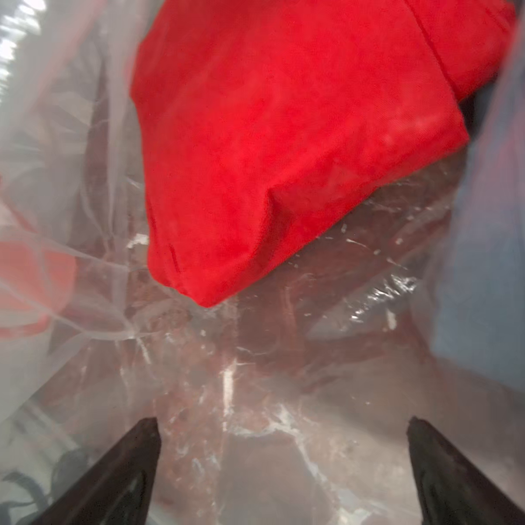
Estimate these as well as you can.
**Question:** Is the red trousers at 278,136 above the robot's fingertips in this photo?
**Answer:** Yes.

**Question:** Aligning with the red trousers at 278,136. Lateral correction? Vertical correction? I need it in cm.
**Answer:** Just 0.3 centimetres to the left and 7.3 centimetres up.

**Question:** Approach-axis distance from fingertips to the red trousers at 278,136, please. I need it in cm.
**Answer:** I'd say 11.7 centimetres.

